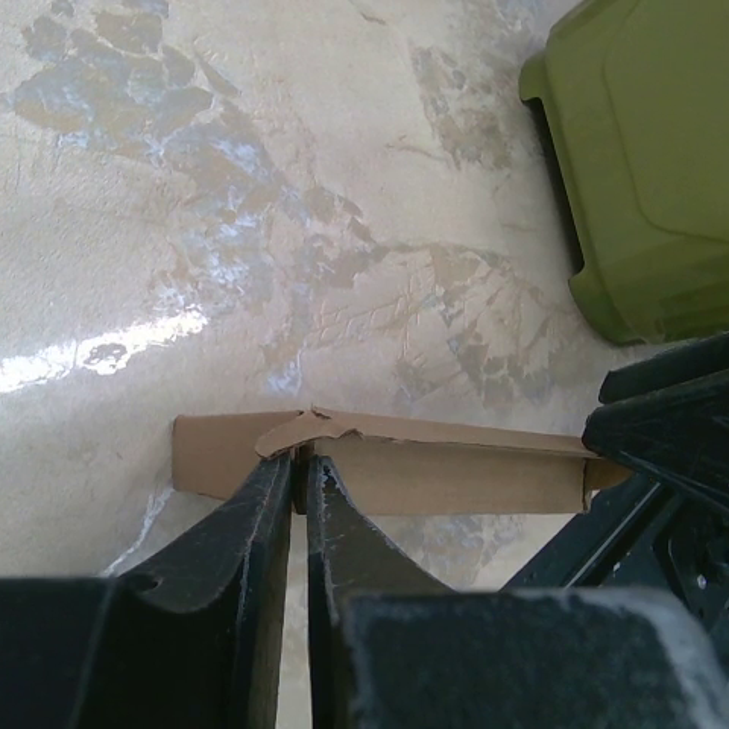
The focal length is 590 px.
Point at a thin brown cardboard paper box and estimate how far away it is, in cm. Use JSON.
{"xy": [401, 463], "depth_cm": 16.5}
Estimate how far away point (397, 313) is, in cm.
29.6
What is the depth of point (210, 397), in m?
0.227
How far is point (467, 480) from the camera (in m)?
0.180
